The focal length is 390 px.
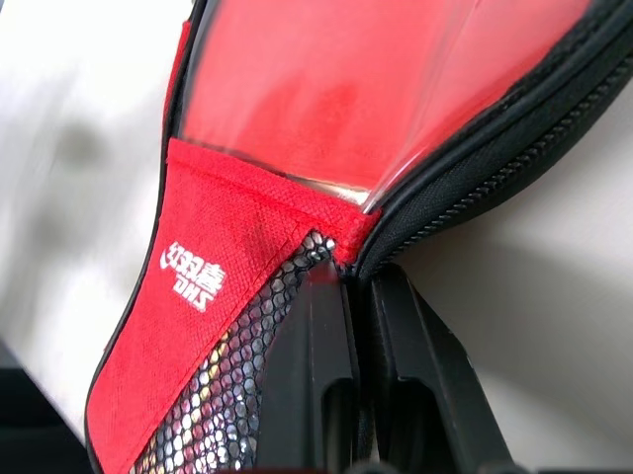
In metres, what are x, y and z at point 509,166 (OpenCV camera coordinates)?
(0.035, -0.012, 0.067)

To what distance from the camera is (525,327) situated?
0.287 ft

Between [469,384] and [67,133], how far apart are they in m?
0.315

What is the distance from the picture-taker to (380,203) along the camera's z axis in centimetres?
7.8

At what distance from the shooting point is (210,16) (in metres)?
0.168

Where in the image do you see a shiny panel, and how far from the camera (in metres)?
(326, 90), 0.109 metres

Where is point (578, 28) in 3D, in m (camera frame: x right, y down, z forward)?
(0.043, -0.034, 0.062)

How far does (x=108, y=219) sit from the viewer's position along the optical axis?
0.219 m

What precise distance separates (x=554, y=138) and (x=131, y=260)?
0.191 meters

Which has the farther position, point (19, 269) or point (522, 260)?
point (19, 269)

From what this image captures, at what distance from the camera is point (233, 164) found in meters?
0.119

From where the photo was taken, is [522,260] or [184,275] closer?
[522,260]

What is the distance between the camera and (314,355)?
0.062m

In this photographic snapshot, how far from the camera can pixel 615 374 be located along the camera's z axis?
0.259 ft

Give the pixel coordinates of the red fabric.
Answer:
[346, 231]

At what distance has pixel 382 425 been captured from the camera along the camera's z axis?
65 mm

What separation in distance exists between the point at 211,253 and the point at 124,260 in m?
0.108

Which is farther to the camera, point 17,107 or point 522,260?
point 17,107

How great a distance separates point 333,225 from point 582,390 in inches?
2.51
